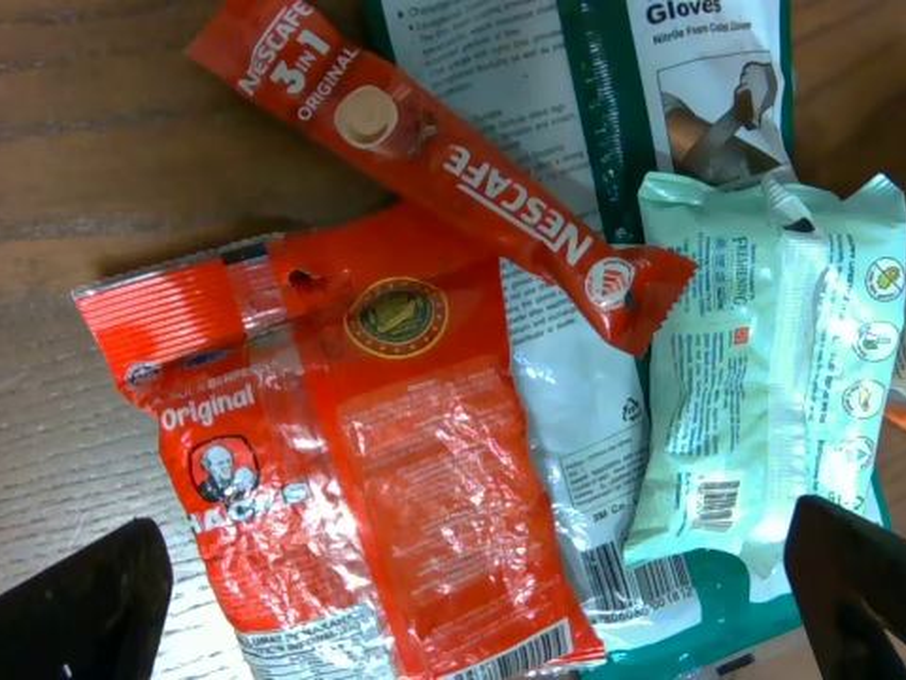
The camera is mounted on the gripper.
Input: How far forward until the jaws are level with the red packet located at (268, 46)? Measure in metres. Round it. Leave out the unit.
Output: 0.11
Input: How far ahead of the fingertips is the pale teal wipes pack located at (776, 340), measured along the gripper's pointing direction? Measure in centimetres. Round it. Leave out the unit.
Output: 10
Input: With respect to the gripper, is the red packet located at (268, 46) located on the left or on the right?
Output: left
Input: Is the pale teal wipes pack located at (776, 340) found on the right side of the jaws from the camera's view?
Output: Yes
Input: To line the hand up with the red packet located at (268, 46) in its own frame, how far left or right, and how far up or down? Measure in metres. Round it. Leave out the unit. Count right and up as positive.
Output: -0.05, 0.07
